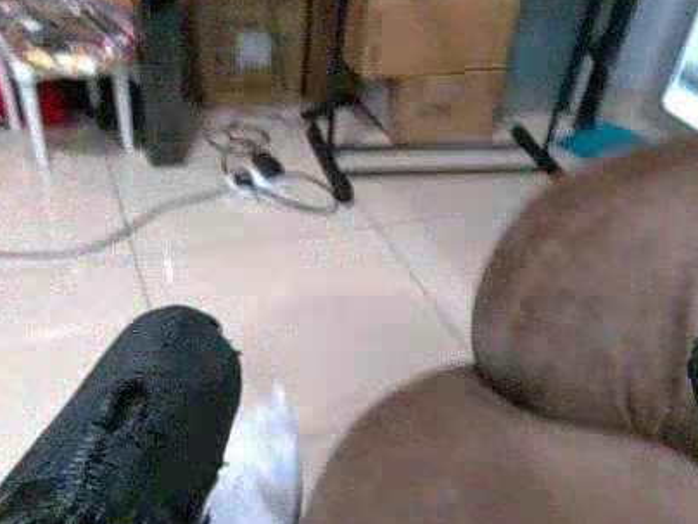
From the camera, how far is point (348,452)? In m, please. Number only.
0.695
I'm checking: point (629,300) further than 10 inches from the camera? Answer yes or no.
yes
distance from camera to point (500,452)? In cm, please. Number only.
68.0
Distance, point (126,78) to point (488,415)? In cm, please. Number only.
135.9
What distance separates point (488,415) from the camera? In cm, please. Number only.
72.7
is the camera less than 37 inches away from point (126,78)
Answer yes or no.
no
